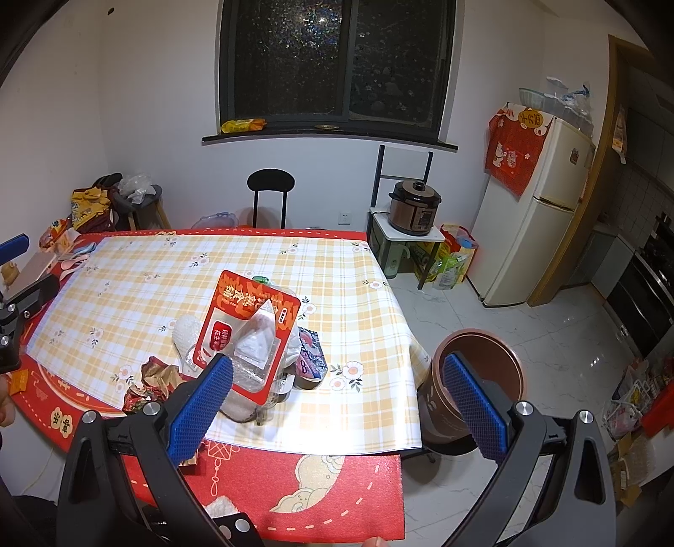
[INFO] the spot at pixel (443, 74) to the spot at pixel (553, 221) dist (cm): 118
[INFO] camera-to-spot at pixel (517, 391) distance (cm): 46
[INFO] depth to the spot at pixel (443, 74) (cm): 119
[INFO] the spot at pixel (284, 481) depth (cm): 30
[INFO] camera range gap the spot at pixel (340, 189) over the spot at pixel (236, 466) (cm): 127
